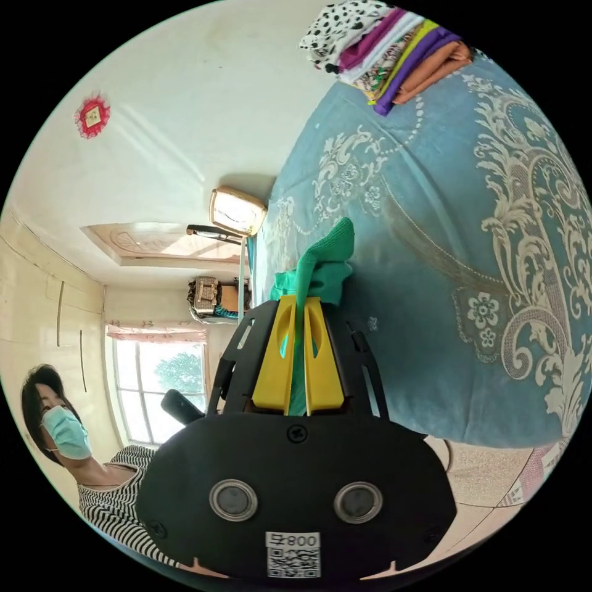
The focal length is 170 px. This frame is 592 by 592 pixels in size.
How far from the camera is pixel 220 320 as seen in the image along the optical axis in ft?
8.328

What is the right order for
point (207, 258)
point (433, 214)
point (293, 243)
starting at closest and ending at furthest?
point (433, 214) → point (293, 243) → point (207, 258)

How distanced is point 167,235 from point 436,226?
6.368ft

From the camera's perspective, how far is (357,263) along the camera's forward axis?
31.5 cm

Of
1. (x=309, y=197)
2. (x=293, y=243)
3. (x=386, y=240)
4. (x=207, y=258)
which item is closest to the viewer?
(x=386, y=240)

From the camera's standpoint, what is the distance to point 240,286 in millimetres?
1174

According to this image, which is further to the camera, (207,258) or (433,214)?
(207,258)

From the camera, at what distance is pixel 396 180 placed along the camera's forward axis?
220 millimetres

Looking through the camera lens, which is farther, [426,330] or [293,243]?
[293,243]

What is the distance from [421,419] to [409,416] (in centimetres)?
2.1

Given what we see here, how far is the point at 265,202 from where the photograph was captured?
37.94 inches

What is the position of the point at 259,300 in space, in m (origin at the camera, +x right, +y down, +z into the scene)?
(-0.209, -0.005, 1.007)

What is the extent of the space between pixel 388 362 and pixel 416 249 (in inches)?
6.77

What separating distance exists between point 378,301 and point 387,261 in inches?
2.64

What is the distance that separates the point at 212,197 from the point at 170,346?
291.5cm

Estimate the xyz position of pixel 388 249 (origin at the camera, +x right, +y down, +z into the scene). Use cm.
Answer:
(15.2, -8.4, 25.0)

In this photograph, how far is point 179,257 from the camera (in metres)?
1.857

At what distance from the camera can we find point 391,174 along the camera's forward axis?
0.224m

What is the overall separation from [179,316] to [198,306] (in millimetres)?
873

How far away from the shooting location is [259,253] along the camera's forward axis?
107.6cm

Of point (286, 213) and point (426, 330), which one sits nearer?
point (426, 330)

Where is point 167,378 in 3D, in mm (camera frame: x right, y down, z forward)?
(-2409, 1463, 2543)

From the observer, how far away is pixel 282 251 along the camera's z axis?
2.342 ft
